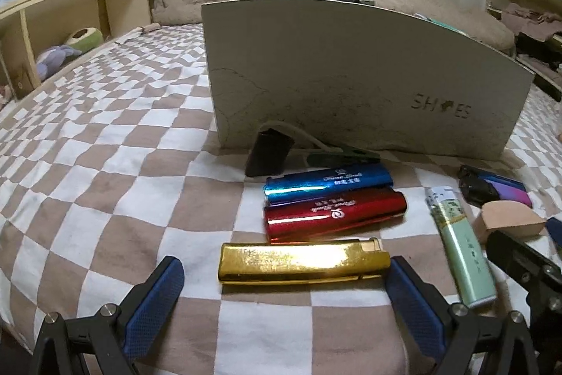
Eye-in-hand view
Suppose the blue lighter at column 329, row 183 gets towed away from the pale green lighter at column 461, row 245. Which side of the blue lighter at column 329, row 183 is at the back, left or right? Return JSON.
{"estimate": "right"}
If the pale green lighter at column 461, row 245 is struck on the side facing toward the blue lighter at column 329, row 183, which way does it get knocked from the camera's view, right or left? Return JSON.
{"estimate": "right"}
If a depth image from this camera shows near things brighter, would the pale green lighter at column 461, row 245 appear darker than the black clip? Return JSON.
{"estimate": "no"}
